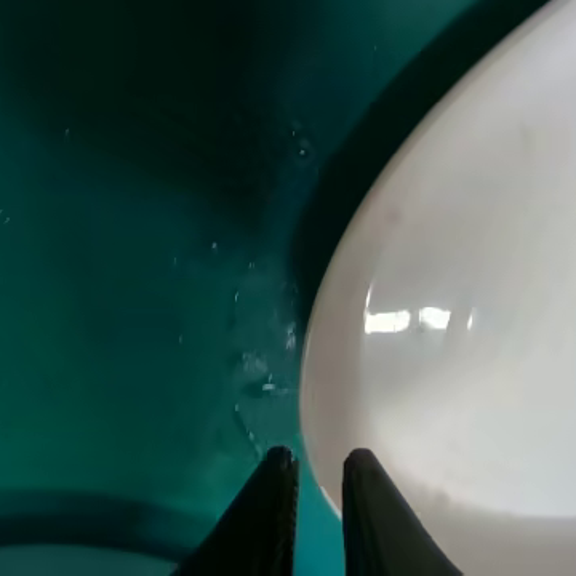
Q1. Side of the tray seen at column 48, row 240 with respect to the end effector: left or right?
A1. Left.

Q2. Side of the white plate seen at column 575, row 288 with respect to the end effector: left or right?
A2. Right.

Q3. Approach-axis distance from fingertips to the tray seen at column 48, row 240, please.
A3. ~3.6 centimeters.

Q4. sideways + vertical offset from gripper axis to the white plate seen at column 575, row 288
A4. 5.9 centimeters right / 2.0 centimeters up.

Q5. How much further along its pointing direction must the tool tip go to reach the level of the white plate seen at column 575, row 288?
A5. ~3.6 centimeters.

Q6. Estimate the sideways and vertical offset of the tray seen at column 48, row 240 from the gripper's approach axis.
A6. 5.9 centimeters left / 3.2 centimeters up.

